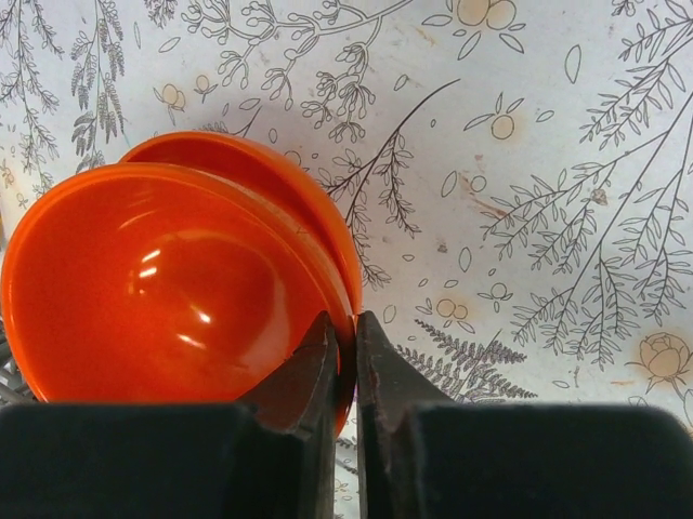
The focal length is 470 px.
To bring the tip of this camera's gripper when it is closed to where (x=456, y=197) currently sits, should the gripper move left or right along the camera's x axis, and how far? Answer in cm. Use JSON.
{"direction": "right", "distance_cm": 4.3}

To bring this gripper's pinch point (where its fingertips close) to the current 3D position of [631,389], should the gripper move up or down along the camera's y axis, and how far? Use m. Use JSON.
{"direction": "down", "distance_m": 0.032}

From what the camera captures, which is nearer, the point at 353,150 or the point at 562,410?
the point at 562,410

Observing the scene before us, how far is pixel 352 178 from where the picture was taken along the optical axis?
0.20 m

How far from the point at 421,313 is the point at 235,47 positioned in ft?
0.46

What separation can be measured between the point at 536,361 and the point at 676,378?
1.98 inches

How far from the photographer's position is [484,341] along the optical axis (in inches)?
7.96

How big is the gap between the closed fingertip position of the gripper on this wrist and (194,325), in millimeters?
63

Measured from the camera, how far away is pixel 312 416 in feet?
0.23

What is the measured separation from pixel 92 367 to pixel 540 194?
0.562 feet

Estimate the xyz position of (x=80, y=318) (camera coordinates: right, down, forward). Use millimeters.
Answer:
(-90, 20, 158)

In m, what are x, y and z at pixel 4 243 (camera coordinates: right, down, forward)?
(-0.233, -0.011, 0.319)

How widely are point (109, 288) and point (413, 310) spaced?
123 millimetres

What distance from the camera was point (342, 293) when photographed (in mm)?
130

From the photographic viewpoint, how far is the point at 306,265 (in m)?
0.12

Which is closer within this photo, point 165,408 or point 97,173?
point 165,408

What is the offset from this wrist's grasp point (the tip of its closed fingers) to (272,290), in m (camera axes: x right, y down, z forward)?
(-0.027, -0.009, 0.019)

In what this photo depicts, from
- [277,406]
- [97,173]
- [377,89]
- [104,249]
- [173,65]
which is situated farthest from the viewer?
[173,65]

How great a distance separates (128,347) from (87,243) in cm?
4.2

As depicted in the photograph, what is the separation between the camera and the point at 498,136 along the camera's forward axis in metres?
0.17

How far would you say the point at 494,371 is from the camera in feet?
0.67

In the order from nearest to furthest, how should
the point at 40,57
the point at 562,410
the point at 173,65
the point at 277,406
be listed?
1. the point at 562,410
2. the point at 277,406
3. the point at 173,65
4. the point at 40,57

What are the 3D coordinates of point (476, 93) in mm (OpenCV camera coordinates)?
(47, -60, 169)

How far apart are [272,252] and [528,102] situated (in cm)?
10.4

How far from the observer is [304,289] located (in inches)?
6.43

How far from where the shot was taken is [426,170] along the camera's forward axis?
0.19m

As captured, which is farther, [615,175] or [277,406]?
[615,175]
